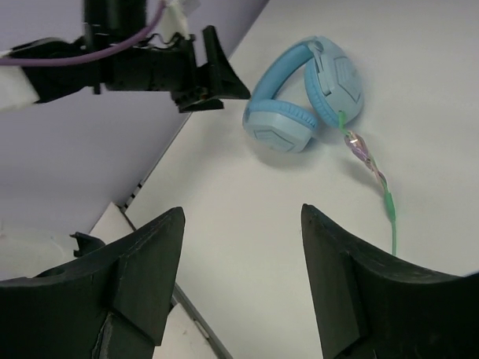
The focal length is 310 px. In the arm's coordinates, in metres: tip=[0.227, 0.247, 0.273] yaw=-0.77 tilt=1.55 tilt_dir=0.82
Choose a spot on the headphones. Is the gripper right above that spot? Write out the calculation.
Headphones: at (281, 125)
Spot straight below the gripper: (392, 315)
Error right in the picture ≈ -0.053 m
Error up in the picture ≈ 0.223 m
Picture right, in the arm's axes = (cos(yaw), sin(yaw)) = (cos(-0.77), sin(-0.77)) = (0.718, -0.696)
Picture up, in the arm's axes = (-sin(yaw), cos(yaw)) = (0.696, 0.718)
Move = error right · picture right + error up · picture up = -0.053 · (0.718, -0.696) + 0.223 · (0.696, 0.718) = (0.117, 0.197) m
Goal = tip + move = (0.227, 0.247) + (0.117, 0.197) = (0.344, 0.444) m
Distance to move = √(0.117² + 0.197²) = 0.229 m
Lined up (within 0.02 m)? 0.229 ≥ 0.02, so no
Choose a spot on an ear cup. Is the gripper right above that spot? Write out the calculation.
Ear cup: at (326, 111)
Spot straight below the gripper: (392, 315)
Error right in the picture ≈ 0.002 m
Error up in the picture ≈ 0.229 m
Picture right, in the arm's axes = (cos(yaw), sin(yaw)) = (cos(-0.77), sin(-0.77)) = (0.718, -0.696)
Picture up, in the arm's axes = (-sin(yaw), cos(yaw)) = (0.696, 0.718)
Move = error right · picture right + error up · picture up = 0.002 · (0.718, -0.696) + 0.229 · (0.696, 0.718) = (0.161, 0.163) m
Goal = tip + move = (0.227, 0.247) + (0.161, 0.163) = (0.388, 0.410) m
Distance to move = √(0.161² + 0.163²) = 0.229 m
Lined up (within 0.02 m)? 0.229 ≥ 0.02, so no
